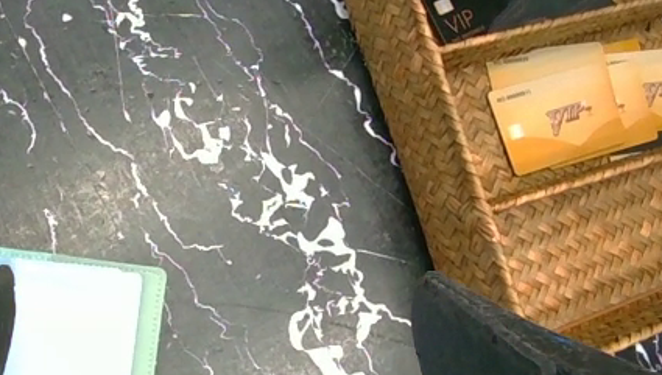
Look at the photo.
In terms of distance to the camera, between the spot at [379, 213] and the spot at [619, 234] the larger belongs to the spot at [619, 234].
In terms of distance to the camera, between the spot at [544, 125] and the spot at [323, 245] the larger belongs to the spot at [544, 125].
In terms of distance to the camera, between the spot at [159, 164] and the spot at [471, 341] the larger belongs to the spot at [159, 164].
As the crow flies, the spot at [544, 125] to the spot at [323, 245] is 16.2 centimeters.
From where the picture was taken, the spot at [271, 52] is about 38.2 centimeters away.
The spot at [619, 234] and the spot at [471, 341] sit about 36.6 centimeters from each other.
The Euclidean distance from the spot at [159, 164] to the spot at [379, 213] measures 12.8 centimeters.
